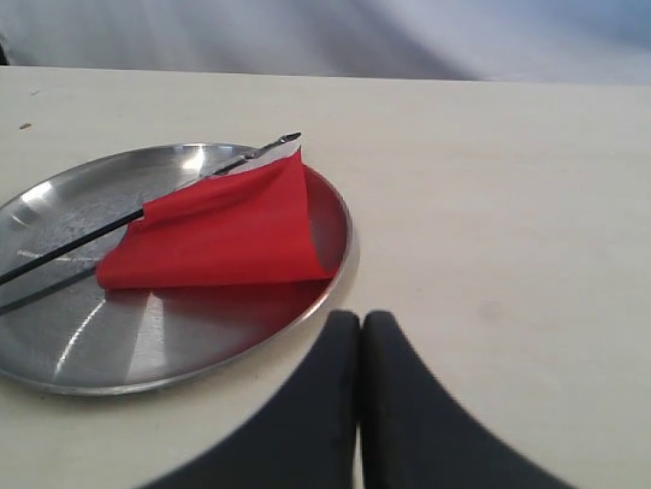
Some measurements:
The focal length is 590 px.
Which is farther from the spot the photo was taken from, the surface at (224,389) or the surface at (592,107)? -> The surface at (592,107).
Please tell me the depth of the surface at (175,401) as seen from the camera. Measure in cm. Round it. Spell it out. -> Thirty-two centimetres.
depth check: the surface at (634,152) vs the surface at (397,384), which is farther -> The surface at (634,152).
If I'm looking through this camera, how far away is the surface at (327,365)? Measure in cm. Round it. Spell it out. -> Nine centimetres.
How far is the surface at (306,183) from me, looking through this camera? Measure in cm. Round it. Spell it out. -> Forty-seven centimetres.
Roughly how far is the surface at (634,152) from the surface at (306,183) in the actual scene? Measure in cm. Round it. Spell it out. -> Twenty-nine centimetres.
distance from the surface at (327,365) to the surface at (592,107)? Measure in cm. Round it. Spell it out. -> Fifty-eight centimetres.
